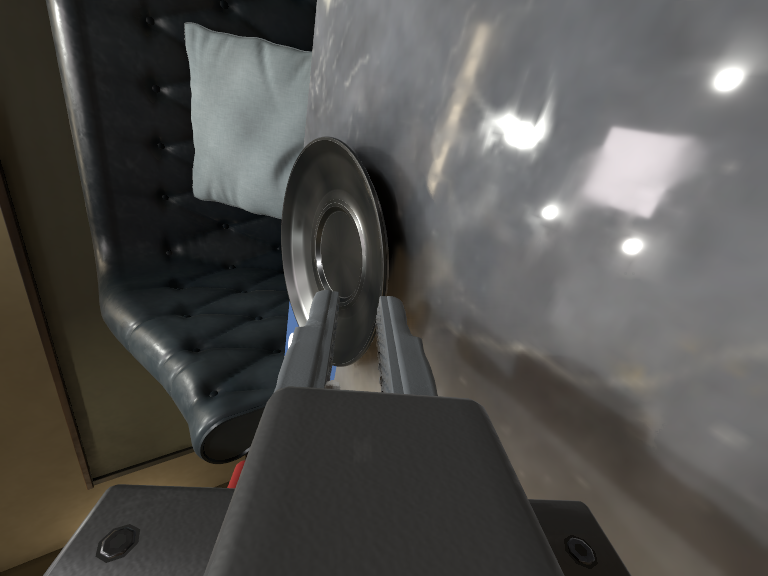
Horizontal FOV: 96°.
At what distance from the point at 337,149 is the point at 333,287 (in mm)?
101

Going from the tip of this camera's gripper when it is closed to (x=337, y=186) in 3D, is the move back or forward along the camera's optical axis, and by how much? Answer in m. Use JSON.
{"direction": "forward", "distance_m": 0.071}

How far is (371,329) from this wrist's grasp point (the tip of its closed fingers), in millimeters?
35

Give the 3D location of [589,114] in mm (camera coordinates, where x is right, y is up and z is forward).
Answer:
(68, 57, 114)

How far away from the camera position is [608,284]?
0.115m

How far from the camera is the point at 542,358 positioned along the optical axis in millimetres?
137

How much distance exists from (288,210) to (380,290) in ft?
0.479

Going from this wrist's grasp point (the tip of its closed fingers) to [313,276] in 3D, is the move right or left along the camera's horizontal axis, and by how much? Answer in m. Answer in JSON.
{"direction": "left", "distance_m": 0.046}

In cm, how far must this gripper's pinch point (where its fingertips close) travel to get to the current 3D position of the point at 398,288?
4.7

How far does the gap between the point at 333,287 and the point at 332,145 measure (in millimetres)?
102

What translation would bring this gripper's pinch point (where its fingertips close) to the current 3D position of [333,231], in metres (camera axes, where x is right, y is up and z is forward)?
(-0.025, 0.052, 0.089)

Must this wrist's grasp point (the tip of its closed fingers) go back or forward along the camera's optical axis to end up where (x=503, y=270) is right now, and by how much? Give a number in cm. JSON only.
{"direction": "back", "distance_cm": 2.1}

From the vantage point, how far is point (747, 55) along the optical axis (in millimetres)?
84

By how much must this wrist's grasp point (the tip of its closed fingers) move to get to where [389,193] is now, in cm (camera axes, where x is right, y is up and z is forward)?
(1.6, 6.6, 3.8)

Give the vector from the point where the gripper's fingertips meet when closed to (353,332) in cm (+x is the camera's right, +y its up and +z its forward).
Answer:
(-0.8, -2.0, 6.9)

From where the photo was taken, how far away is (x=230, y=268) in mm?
1101

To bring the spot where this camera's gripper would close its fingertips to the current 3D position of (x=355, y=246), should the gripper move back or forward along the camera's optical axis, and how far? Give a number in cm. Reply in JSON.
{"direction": "forward", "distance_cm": 6.5}

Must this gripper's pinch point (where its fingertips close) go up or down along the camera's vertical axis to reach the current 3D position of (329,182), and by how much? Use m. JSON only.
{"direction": "up", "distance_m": 0.085}

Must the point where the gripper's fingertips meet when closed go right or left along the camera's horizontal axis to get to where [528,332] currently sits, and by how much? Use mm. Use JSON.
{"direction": "right", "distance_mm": 71}

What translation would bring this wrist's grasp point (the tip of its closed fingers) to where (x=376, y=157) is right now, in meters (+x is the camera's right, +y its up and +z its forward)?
(0.008, 0.090, 0.045)
